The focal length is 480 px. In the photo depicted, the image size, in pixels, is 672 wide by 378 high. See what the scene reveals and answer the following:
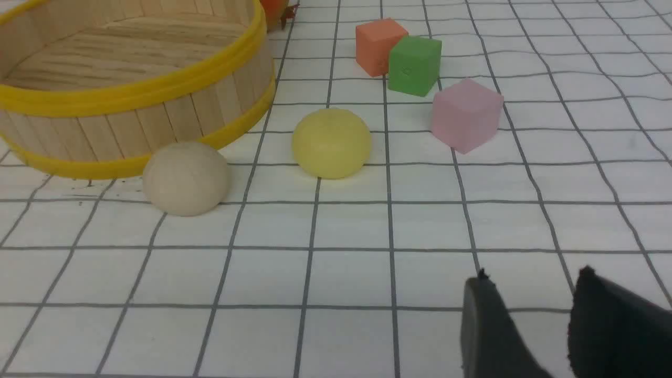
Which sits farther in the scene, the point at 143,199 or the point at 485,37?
the point at 485,37

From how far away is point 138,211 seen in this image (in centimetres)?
31.6

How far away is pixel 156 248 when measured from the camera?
293mm

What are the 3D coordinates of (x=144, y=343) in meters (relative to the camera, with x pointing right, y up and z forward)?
(-0.105, -0.076, 0.249)

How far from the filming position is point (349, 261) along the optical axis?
277 mm

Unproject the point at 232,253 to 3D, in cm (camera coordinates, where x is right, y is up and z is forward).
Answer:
(-6.8, -3.4, 28.6)

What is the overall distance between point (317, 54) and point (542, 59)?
0.21 meters

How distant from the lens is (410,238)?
0.29 meters

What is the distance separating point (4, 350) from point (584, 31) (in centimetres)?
52.6

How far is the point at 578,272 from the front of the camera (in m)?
0.27

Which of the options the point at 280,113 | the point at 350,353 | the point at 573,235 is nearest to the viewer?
the point at 350,353

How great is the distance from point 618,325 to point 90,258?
290 millimetres

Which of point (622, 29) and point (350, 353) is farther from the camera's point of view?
point (622, 29)

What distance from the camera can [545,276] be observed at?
0.27 metres

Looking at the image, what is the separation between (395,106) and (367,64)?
62mm

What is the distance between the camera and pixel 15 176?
355mm

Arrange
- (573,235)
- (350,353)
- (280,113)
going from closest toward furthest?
(350,353) → (573,235) → (280,113)

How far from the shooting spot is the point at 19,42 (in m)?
0.40

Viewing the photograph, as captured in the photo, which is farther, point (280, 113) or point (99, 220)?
point (280, 113)

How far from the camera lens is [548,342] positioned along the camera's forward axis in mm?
234

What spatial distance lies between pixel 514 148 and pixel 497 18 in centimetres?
21.9

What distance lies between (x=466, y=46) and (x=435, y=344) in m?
0.33

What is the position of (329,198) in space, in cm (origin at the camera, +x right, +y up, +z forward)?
(-1.1, -0.1, 31.8)
